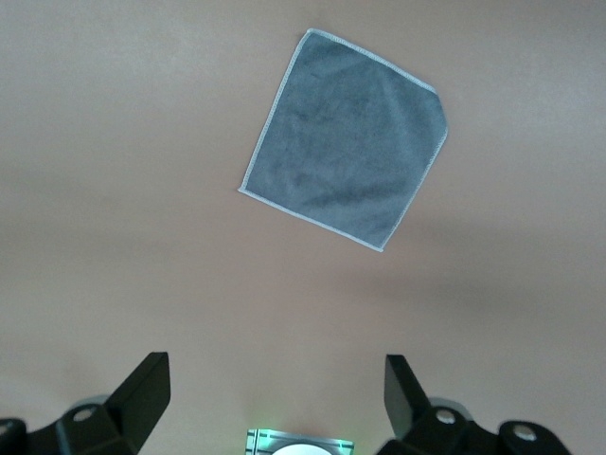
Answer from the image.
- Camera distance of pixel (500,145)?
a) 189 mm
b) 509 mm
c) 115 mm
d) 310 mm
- b
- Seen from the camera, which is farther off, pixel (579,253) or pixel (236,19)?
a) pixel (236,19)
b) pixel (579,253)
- b
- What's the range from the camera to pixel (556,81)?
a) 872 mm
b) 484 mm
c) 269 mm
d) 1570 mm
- b
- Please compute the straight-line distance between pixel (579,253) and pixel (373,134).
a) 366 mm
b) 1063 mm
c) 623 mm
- a
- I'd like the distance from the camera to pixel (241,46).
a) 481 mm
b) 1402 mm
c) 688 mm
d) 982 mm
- a
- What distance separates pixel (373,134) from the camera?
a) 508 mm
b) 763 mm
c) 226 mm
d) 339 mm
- a
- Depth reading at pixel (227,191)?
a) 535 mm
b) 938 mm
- a
